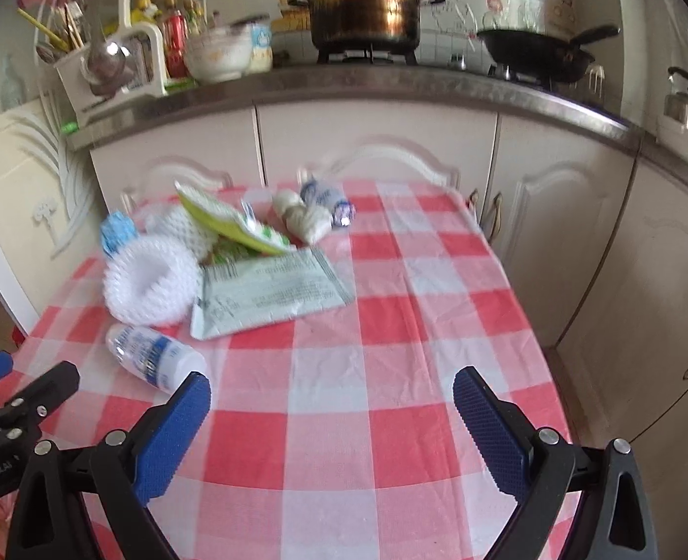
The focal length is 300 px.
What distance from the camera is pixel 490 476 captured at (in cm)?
14.9

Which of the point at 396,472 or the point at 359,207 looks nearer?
the point at 396,472

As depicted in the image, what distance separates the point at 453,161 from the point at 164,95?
20.28 inches

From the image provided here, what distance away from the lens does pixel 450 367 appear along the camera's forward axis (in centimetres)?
21.8

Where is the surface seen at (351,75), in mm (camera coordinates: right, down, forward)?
(14, -301, 373)

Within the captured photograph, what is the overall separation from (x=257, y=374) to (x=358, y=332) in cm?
8.9

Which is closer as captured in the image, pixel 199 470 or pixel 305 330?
pixel 199 470

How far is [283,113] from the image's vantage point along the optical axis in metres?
0.432

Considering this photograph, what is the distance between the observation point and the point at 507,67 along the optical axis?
0.423 m

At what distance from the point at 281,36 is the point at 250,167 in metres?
0.610

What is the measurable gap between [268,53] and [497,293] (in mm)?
653

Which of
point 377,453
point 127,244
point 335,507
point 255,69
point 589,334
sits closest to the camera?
point 335,507

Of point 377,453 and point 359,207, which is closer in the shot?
point 377,453

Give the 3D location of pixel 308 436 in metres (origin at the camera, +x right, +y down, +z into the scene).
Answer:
(-0.023, 0.103, 0.179)

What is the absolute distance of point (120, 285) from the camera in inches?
8.01

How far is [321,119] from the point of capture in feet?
1.444

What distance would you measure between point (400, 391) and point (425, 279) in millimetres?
130

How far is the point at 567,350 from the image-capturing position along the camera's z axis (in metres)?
0.731

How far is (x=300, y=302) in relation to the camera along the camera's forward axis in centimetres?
26.1

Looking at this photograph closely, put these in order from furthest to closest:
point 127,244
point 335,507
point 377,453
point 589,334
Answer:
point 589,334
point 127,244
point 377,453
point 335,507

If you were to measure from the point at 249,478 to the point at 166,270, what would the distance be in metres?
0.166

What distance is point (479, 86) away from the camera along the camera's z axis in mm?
369

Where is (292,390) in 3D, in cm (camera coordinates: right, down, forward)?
(-3.7, 8.0, 20.7)
